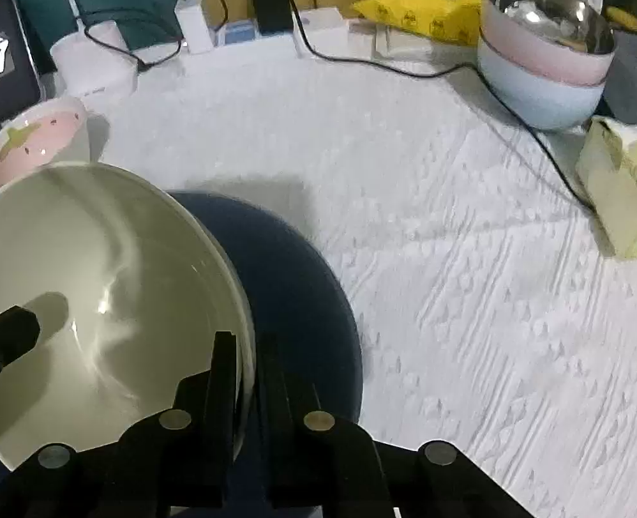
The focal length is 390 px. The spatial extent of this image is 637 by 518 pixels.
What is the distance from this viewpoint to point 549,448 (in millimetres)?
163

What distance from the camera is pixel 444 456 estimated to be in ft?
0.239

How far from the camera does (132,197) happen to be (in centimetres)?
11.5

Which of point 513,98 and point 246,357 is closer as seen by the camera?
point 246,357

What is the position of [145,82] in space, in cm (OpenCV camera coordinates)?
(-18.7, -19.8, 37.5)

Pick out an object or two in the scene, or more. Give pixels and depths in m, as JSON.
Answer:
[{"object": "dark blue plate", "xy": [297, 269], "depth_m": 0.144}, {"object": "white tablecloth", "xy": [471, 229], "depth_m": 0.239}]

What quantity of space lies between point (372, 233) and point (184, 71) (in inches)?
11.05

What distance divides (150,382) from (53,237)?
71 millimetres

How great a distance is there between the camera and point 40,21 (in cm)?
32.9

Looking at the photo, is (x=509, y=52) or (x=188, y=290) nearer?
(x=188, y=290)

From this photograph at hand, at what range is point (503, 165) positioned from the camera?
0.875 ft

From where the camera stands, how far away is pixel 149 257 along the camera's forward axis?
140mm

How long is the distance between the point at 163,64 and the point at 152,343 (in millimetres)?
377

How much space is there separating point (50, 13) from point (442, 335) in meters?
0.528

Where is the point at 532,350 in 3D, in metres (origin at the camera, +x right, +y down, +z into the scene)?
(0.122, 0.051, 0.193)

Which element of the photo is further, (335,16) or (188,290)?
(335,16)

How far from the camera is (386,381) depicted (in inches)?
7.69

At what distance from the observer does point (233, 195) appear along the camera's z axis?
0.888ft
